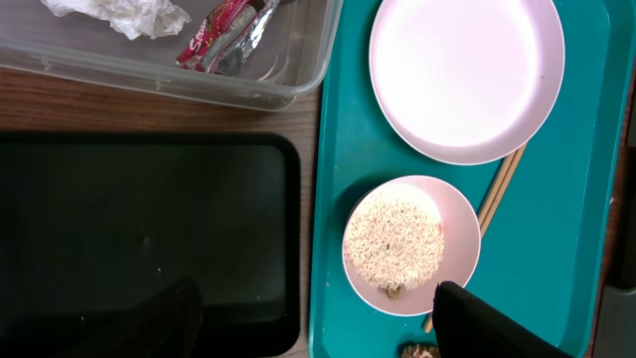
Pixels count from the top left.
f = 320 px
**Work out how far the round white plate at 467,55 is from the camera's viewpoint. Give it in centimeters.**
Roughly 30.4 centimeters.

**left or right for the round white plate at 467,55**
My answer: right.

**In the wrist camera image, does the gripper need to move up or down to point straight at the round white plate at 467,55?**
In the picture, up.

